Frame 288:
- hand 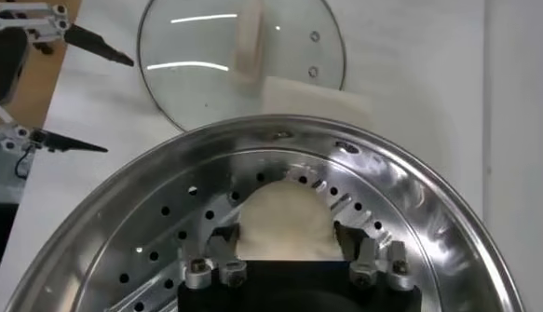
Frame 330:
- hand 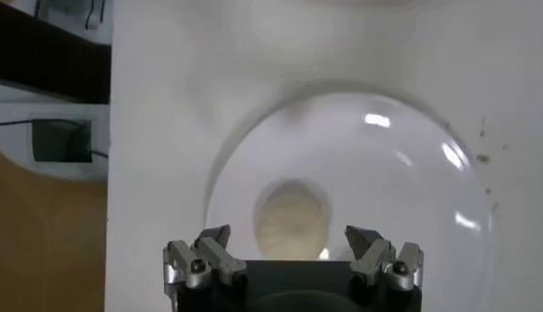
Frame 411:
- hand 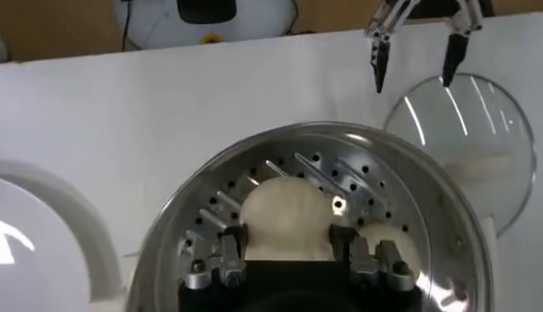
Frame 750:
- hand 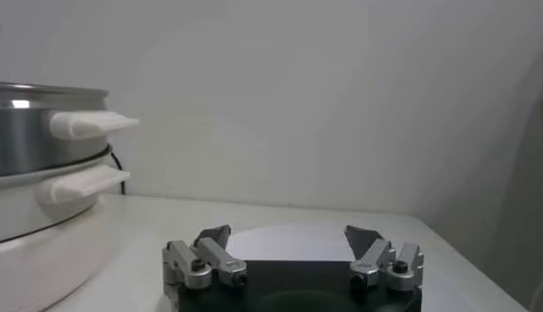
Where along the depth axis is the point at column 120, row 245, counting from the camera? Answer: about 454mm
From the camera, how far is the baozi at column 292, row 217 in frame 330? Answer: about 348mm
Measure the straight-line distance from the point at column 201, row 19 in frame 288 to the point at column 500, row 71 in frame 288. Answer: about 458mm
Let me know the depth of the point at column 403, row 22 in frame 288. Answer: about 471mm
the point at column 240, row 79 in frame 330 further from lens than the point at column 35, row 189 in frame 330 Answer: no
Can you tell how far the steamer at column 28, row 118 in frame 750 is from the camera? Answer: about 263mm
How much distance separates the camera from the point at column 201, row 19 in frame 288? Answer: about 420mm
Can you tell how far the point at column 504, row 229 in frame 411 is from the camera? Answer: about 504mm
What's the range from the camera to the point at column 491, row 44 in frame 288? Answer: about 479mm
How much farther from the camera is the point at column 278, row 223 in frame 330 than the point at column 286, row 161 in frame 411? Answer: 49mm
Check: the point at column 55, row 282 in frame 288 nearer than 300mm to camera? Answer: yes
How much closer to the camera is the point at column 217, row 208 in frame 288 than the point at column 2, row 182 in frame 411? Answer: 123mm
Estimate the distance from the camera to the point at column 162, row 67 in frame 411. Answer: about 423mm
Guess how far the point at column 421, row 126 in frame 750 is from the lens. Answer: about 637mm
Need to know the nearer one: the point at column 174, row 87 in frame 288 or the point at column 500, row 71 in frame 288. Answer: the point at column 174, row 87 in frame 288
